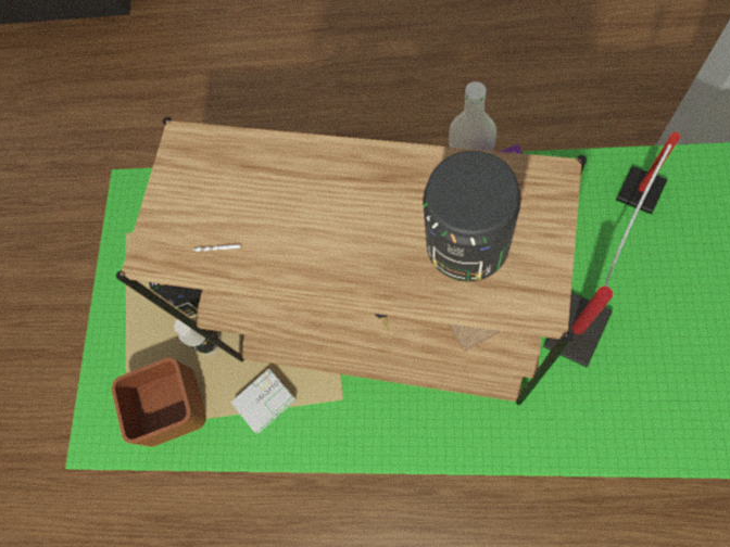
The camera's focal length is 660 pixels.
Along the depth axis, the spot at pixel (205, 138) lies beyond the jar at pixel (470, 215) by 21.4 cm.
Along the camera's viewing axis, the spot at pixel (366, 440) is 112.5 cm out.
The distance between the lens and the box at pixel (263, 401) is 113.7 cm.
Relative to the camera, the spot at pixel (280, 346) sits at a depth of 118.1 cm.
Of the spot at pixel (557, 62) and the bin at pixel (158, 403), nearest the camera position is the bin at pixel (158, 403).
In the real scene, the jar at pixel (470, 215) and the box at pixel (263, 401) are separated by 67.5 cm, point to point.
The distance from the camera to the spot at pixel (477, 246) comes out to 59.7 cm.
